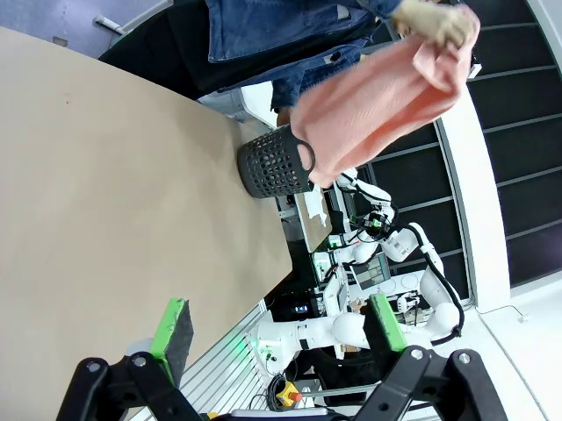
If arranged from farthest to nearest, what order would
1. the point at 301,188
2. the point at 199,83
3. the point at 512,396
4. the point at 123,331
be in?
the point at 512,396 → the point at 301,188 → the point at 199,83 → the point at 123,331

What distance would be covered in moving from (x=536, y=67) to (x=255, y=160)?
4.537 m

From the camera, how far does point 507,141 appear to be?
3.353 m

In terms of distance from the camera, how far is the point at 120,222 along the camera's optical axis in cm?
47.6

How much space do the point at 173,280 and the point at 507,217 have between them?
14.251ft

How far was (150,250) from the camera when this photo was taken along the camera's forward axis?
1.737 feet

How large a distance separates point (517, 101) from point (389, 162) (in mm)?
2078

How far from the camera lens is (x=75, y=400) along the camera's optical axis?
84mm

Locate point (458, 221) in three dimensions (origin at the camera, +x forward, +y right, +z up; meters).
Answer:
(3.890, 2.439, -0.079)

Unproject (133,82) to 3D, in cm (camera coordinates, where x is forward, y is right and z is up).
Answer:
(57.2, -30.1, 27.6)

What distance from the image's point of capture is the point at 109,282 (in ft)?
1.382

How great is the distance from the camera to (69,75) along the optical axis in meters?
0.404

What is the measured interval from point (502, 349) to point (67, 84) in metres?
3.887

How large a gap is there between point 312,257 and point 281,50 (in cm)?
161.9

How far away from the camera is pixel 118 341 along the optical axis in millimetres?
404

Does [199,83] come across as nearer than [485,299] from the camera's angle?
Yes

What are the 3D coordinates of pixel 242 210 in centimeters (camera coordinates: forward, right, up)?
(95.5, -11.2, 1.4)

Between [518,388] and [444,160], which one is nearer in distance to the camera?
[518,388]

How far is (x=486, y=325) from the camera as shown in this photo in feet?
10.614

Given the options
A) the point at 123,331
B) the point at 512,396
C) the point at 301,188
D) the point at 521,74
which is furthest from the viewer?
the point at 521,74

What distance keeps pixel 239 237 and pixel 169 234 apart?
308 millimetres

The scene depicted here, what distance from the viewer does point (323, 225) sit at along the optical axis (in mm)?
2685

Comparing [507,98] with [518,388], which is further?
[507,98]
